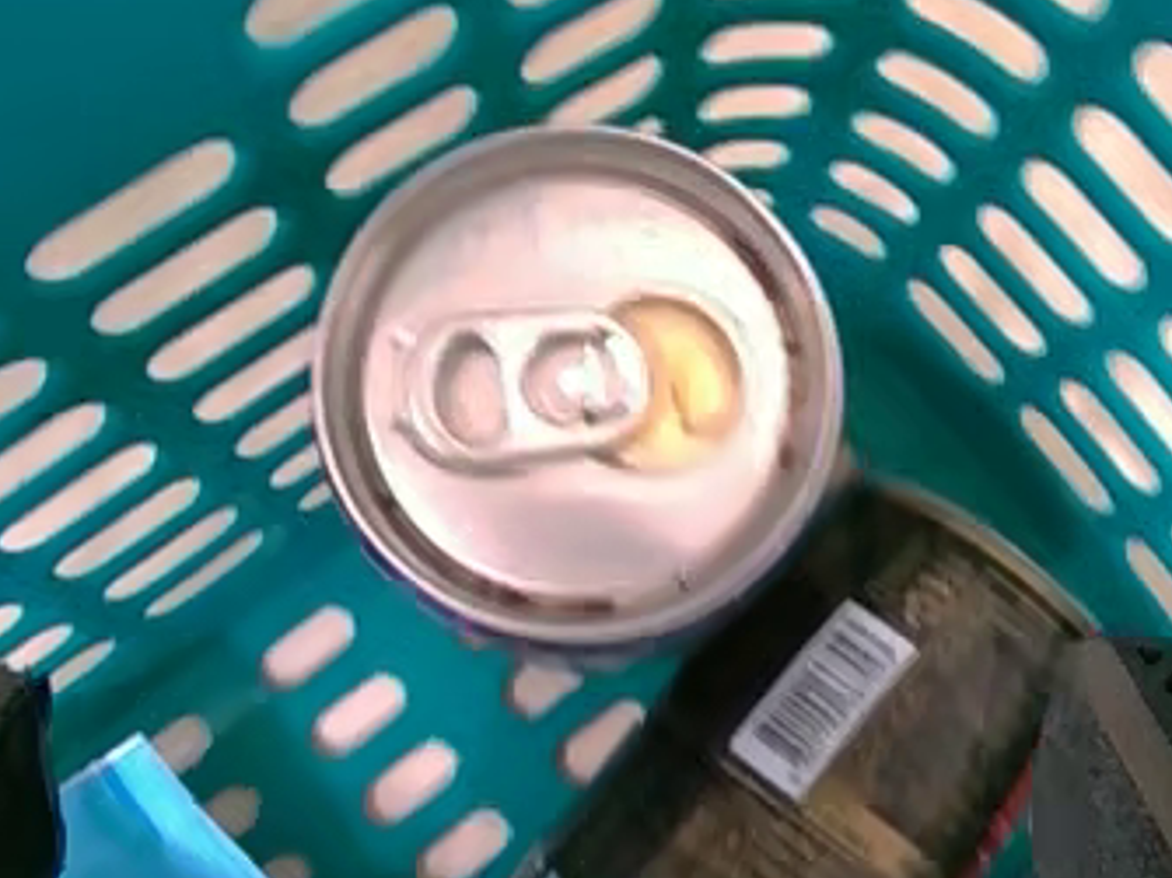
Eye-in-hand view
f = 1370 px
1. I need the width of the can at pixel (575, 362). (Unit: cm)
approx. 5.5 centimeters
